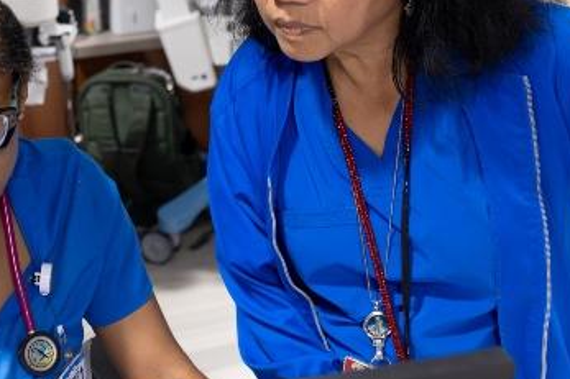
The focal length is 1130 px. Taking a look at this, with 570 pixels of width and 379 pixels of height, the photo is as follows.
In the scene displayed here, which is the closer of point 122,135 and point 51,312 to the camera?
point 51,312

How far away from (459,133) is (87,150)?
1.87 meters

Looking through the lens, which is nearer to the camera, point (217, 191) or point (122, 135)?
point (217, 191)

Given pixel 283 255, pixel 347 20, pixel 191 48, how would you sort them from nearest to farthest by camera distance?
pixel 347 20
pixel 283 255
pixel 191 48

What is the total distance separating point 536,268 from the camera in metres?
1.32

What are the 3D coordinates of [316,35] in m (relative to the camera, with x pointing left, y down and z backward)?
(-0.03, -0.16, -1.21)

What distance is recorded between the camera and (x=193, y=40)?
2948 mm

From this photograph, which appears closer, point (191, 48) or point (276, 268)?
point (276, 268)

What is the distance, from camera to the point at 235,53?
4.78ft

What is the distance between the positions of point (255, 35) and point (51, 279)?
401 mm

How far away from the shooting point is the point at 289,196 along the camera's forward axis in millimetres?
1395

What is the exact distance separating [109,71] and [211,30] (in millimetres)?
339

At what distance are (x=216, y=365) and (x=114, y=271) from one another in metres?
1.30

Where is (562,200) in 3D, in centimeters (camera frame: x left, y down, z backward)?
(-32, 1, -132)

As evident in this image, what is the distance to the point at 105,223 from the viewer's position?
4.47 ft

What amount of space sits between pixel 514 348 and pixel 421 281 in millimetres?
131

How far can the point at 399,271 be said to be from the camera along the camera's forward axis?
4.53ft

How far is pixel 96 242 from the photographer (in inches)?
53.1

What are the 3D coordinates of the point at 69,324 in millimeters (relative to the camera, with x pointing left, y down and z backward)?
(256, 160, -1333)

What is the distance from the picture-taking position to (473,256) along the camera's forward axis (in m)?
1.34

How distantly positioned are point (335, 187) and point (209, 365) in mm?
1344

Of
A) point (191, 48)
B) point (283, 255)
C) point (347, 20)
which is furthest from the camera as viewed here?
point (191, 48)

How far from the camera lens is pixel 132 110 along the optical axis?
3020mm
